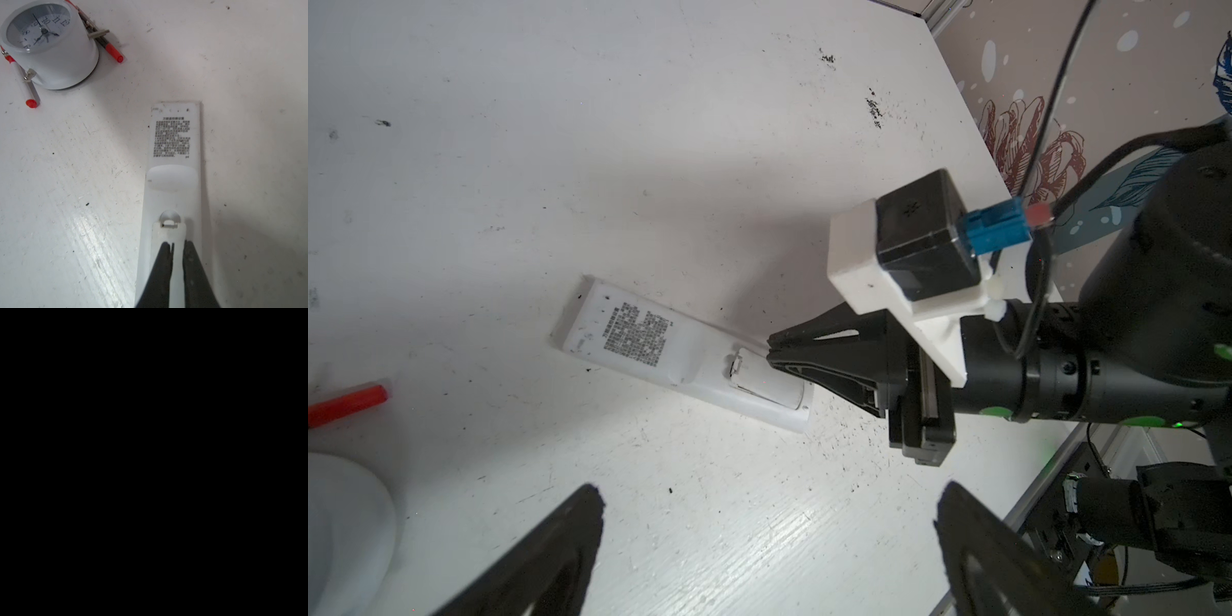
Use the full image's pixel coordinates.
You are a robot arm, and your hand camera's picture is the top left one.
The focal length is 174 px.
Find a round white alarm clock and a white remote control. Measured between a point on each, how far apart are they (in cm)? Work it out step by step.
Round white alarm clock: pixel (49, 48), depth ≈ 16.6 cm
White remote control: pixel (174, 149), depth ≈ 15.5 cm
Offset across the image ≈ 15.1 cm
Depth offset = 16.6 - 15.5 = 1.1 cm
Distance = sqrt(offset across the image^2 + depth offset^2) = sqrt(15.1^2 + 1.1^2) = 15.1 cm
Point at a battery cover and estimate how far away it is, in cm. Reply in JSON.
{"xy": [169, 234], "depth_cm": 12.2}
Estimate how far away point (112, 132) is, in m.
0.184
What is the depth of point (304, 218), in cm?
14.5
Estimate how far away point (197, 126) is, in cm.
16.0
